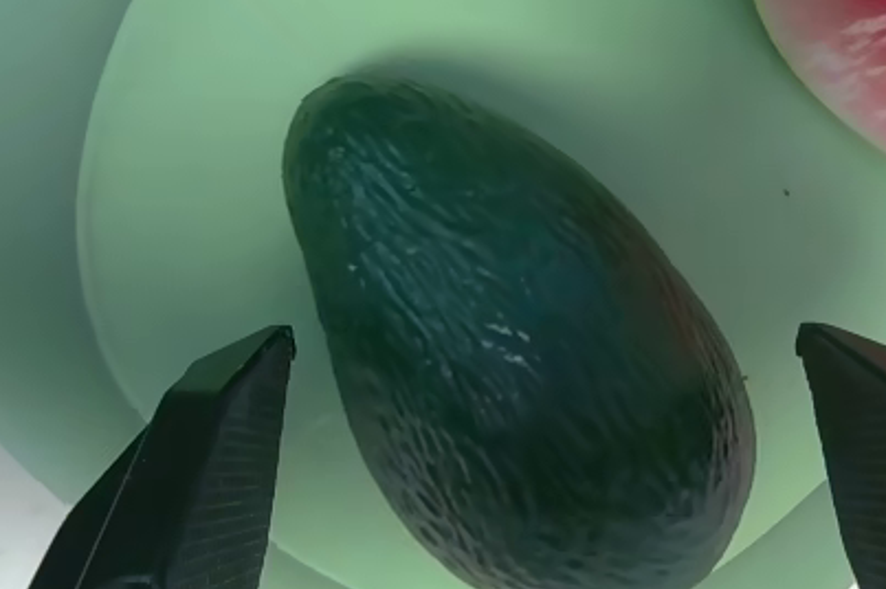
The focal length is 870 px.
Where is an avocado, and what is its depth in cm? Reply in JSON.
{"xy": [522, 357], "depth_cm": 11.0}
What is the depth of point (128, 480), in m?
0.089
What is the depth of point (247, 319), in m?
0.143
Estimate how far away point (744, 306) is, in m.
0.167
